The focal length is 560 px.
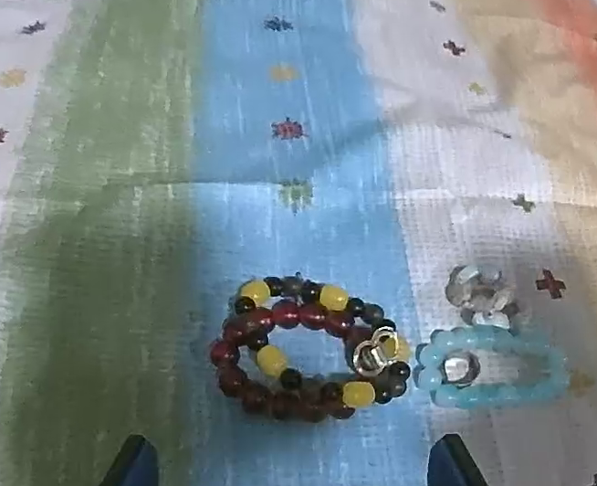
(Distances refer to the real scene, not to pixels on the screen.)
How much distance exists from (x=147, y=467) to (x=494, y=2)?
0.518 meters

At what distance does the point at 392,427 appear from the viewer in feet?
0.801

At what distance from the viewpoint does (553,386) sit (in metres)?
0.262

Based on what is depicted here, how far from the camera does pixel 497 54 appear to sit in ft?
1.409

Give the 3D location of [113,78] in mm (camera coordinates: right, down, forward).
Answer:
(-124, -114, 356)

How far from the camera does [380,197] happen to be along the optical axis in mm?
317

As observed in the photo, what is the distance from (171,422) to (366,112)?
0.753 ft

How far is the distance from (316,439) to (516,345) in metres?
0.117

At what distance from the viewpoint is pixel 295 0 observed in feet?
1.420

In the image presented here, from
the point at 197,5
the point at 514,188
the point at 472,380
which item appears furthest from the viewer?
the point at 197,5

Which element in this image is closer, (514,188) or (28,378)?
(28,378)

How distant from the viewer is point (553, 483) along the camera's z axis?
0.766ft

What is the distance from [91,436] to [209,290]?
3.60 inches

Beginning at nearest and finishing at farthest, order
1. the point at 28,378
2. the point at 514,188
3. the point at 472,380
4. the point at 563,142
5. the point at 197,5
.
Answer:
the point at 28,378
the point at 472,380
the point at 514,188
the point at 563,142
the point at 197,5

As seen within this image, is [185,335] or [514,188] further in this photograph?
[514,188]

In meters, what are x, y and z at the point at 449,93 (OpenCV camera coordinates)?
(0.108, -0.109, 0.386)

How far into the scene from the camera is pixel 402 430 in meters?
0.244

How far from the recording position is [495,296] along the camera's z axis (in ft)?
0.946

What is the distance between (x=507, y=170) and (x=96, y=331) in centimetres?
26.2

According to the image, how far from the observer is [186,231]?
0.951 ft

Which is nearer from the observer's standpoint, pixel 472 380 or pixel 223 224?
pixel 472 380

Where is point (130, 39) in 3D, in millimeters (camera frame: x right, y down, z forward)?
(-122, -152, 382)

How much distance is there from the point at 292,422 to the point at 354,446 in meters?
0.030
